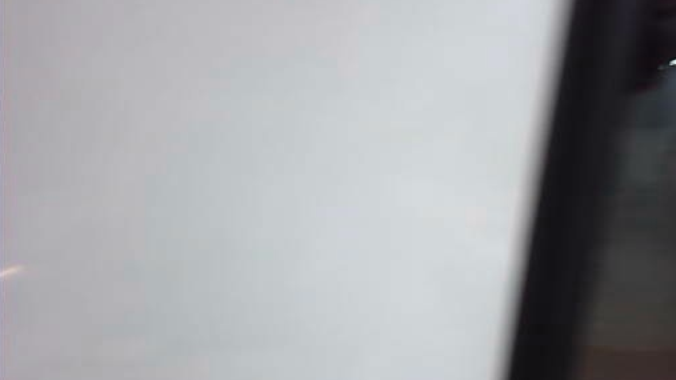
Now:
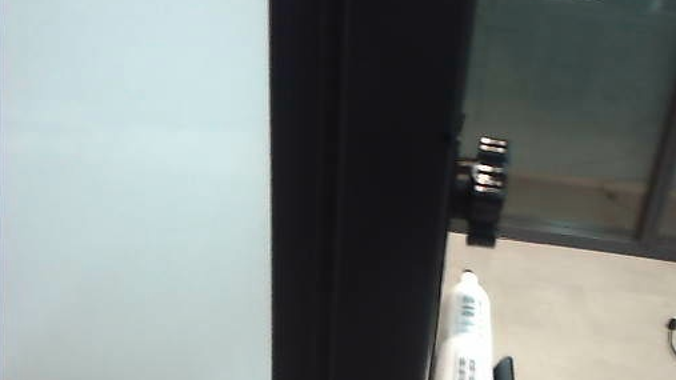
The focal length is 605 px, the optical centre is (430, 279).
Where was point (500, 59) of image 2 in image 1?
hidden
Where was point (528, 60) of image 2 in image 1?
hidden
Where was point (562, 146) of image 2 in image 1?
hidden
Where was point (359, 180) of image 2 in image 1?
out of view
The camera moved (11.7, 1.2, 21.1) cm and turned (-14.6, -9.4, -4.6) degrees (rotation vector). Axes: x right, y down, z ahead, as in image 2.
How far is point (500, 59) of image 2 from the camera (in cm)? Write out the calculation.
Match in image 1: hidden, so can't triangulate
Estimated depth: about 201.3 cm
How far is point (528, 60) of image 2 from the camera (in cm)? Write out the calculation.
Match in image 1: hidden, so can't triangulate
Estimated depth: about 201.3 cm
